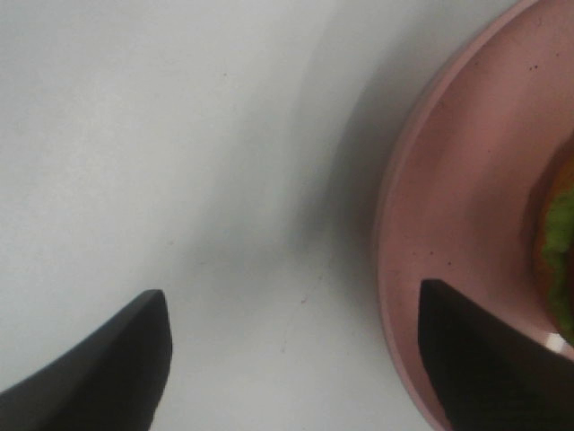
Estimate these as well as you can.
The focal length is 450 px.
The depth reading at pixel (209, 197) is 173 mm.
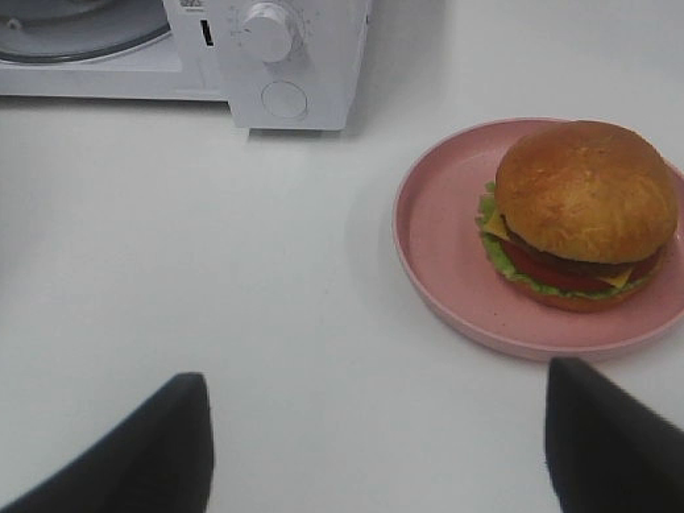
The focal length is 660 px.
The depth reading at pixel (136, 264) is 474 mm.
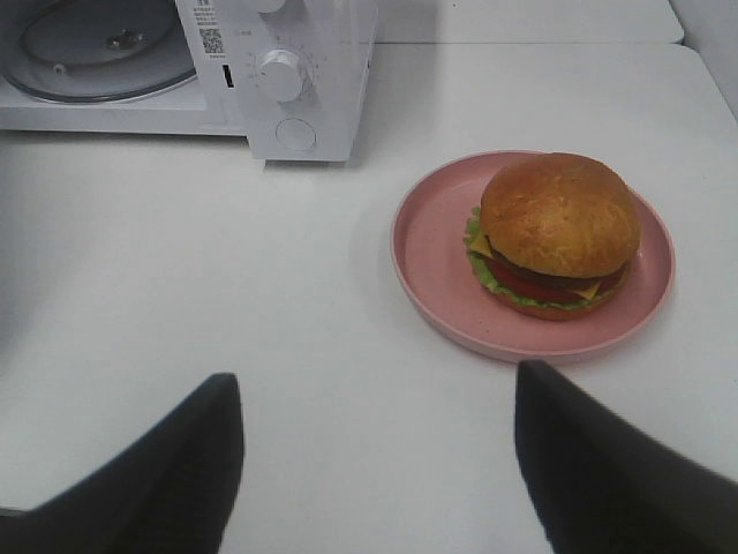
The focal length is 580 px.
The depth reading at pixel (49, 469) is 367 mm.
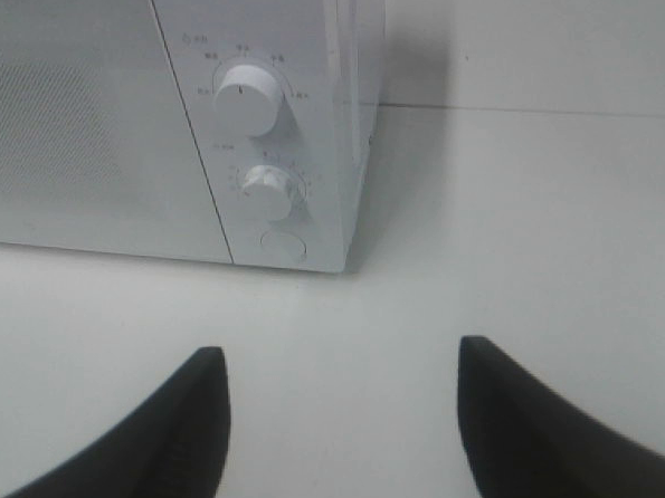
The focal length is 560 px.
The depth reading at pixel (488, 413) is 101 mm.
